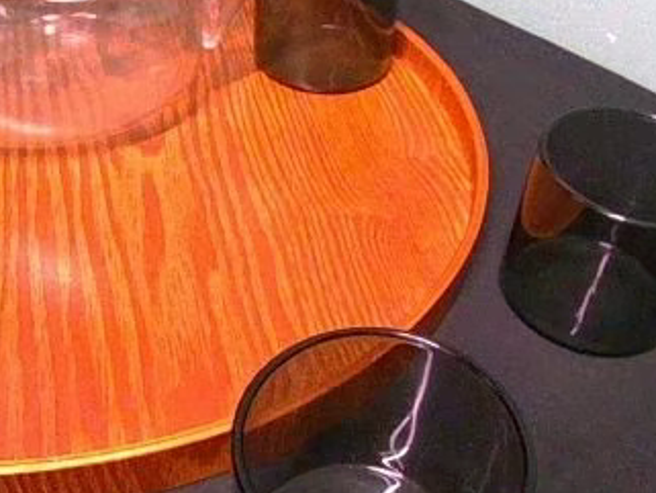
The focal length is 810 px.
**Say which is more distant from the camera: the spot at (597, 457) or the spot at (293, 377).
[1] the spot at (597, 457)
[2] the spot at (293, 377)**
[1] the spot at (597, 457)

**Say which is more distant from the camera: the spot at (313, 84) or the spot at (148, 207).
[1] the spot at (313, 84)
[2] the spot at (148, 207)**
[1] the spot at (313, 84)

**Say which is more distant from the camera: the spot at (622, 140) or the spot at (624, 428).
[1] the spot at (624, 428)
[2] the spot at (622, 140)**
[2] the spot at (622, 140)

**I want to know how far the spot at (213, 244) is from the camera.
[1] 77 mm
[2] 294 mm
[3] 150 mm
[4] 575 mm**
[2] 294 mm

